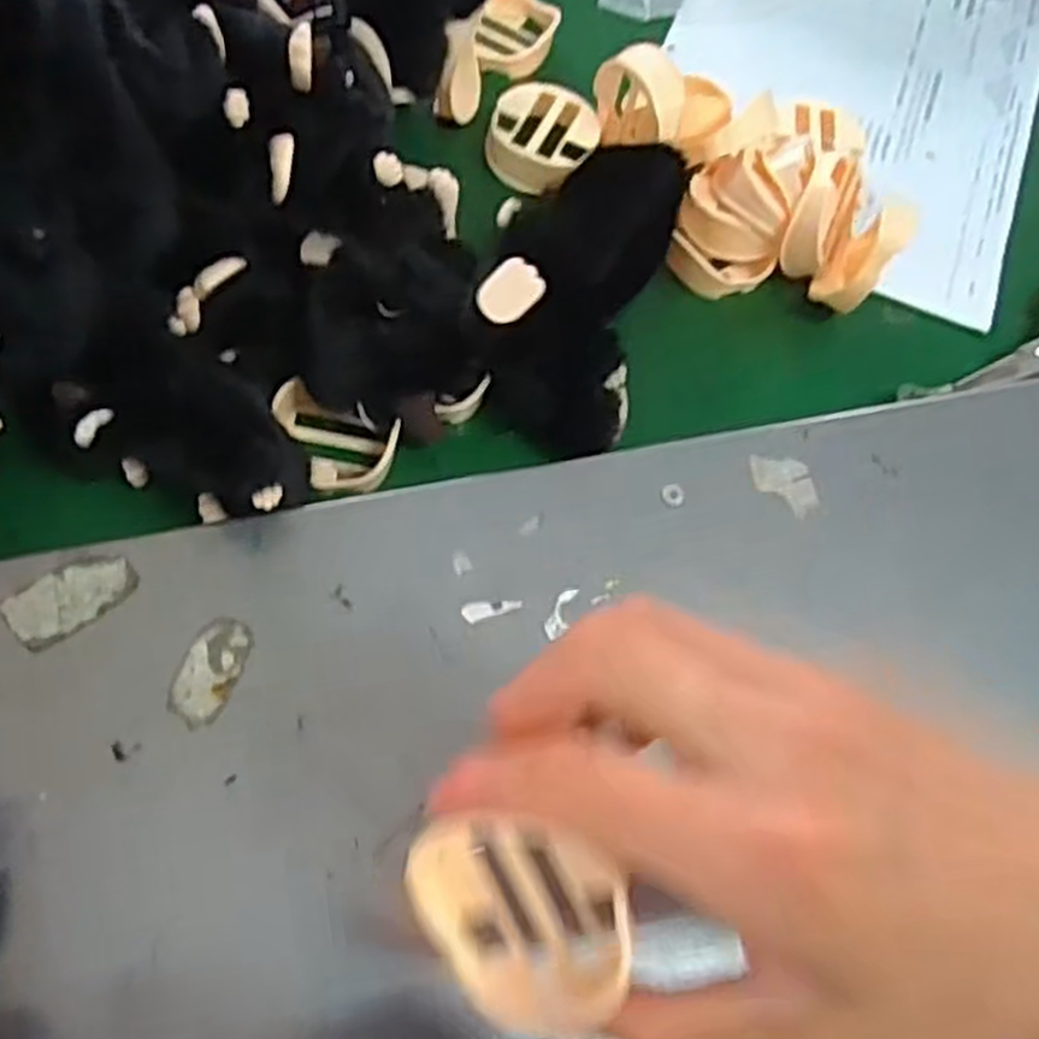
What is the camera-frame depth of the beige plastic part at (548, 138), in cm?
47.5
